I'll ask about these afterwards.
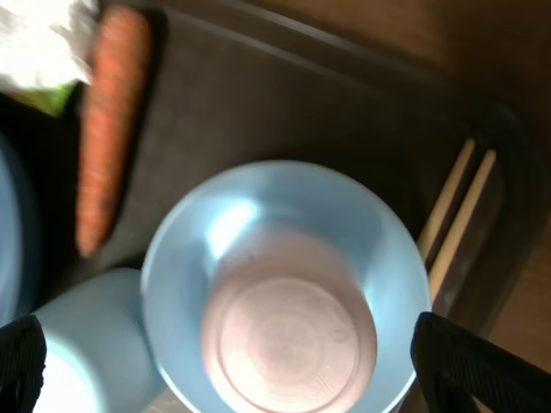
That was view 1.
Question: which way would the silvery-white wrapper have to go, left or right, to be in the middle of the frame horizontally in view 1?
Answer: right

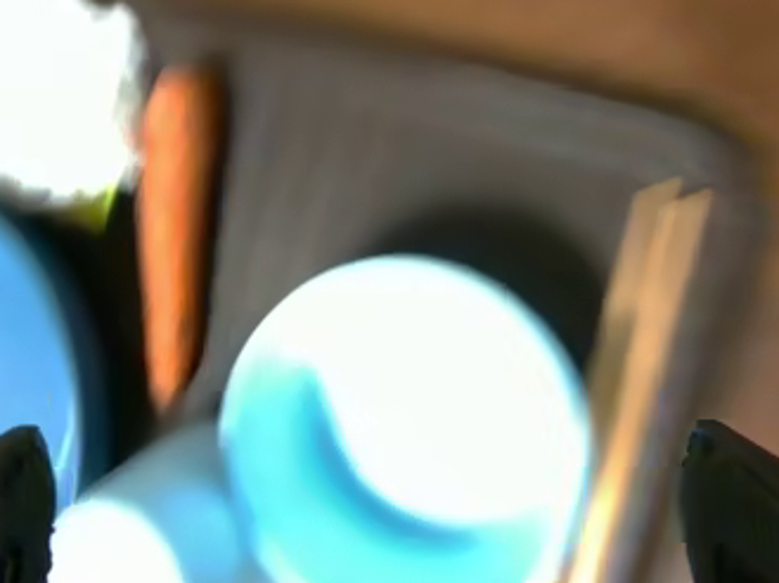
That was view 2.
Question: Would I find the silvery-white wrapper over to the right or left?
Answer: left

